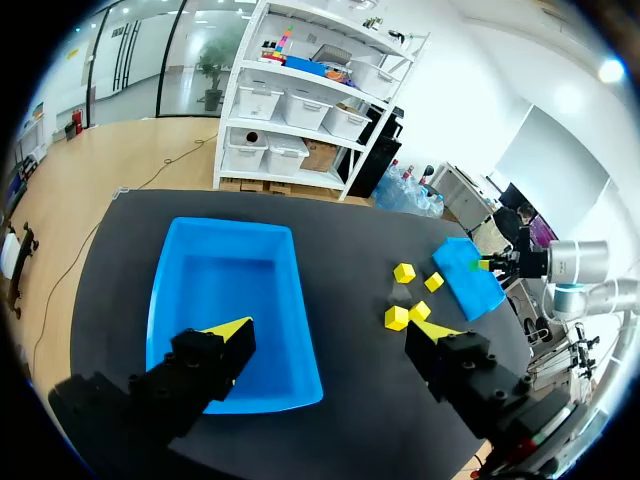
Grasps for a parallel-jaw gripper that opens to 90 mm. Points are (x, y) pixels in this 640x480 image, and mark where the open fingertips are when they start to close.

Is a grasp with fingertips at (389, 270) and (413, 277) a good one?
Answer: Yes

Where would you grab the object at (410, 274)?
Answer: [[397, 262], [410, 290]]

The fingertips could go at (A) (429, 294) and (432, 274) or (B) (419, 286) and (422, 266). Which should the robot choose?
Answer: A

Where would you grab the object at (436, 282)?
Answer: [[429, 295], [430, 272]]

